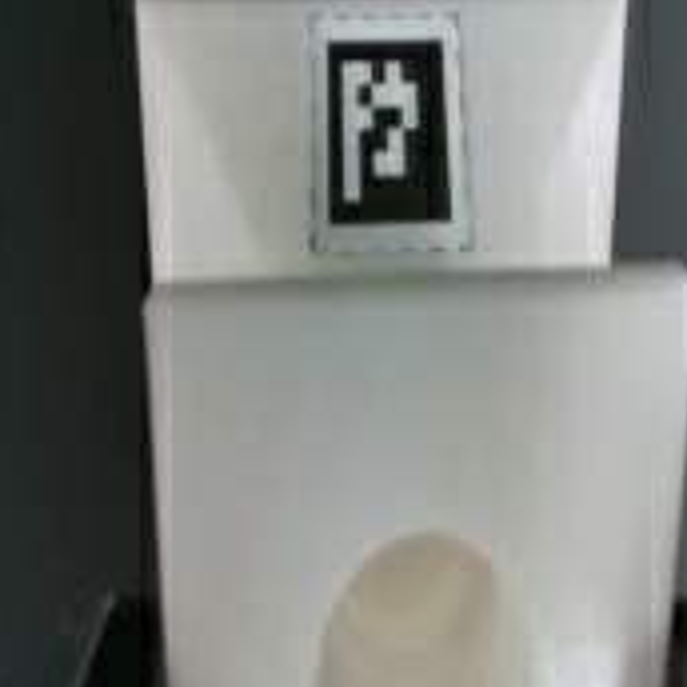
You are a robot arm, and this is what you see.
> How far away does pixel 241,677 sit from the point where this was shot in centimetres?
9.6cm
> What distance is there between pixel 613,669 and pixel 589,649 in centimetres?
0.4cm
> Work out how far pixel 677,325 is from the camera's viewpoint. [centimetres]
8.8cm
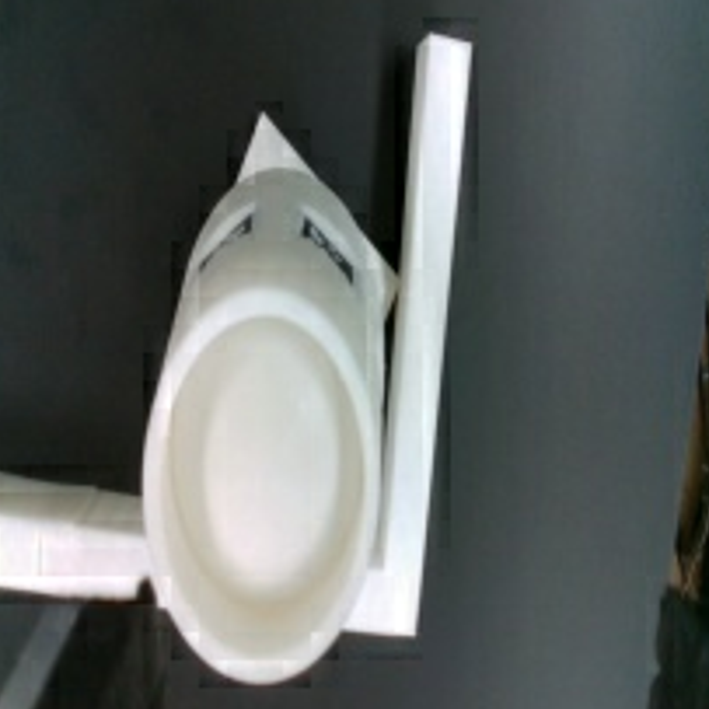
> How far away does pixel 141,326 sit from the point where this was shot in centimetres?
28.9cm
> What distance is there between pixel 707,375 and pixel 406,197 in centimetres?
104.5cm
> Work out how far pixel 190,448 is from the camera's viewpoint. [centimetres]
16.1cm
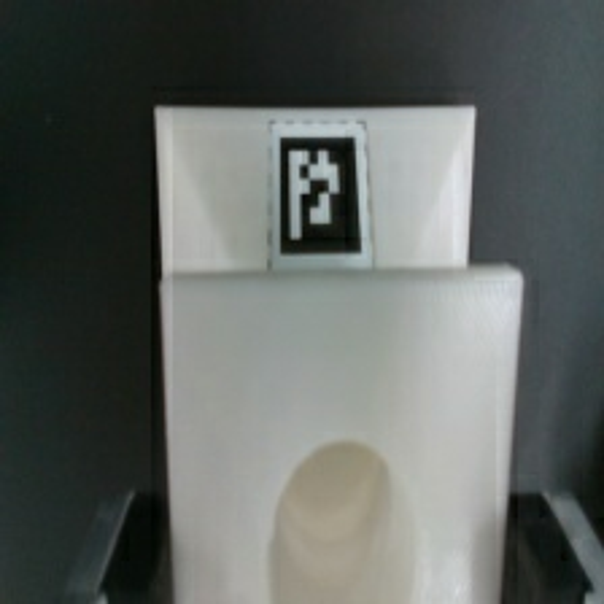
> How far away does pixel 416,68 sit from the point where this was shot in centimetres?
12.4cm
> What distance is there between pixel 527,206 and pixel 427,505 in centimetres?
7.0cm
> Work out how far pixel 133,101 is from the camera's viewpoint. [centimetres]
12.1cm
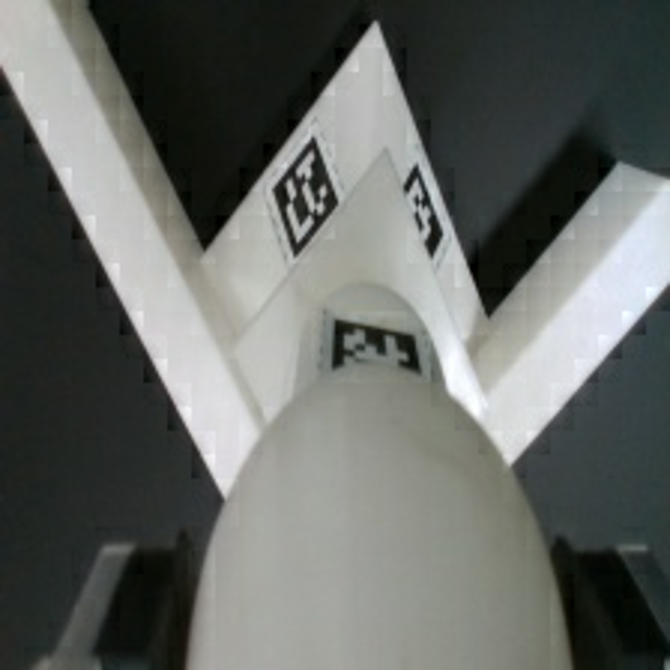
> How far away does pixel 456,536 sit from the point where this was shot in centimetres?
7.2cm
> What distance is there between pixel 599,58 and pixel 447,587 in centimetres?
17.2cm
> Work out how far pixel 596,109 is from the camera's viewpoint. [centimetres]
19.4cm
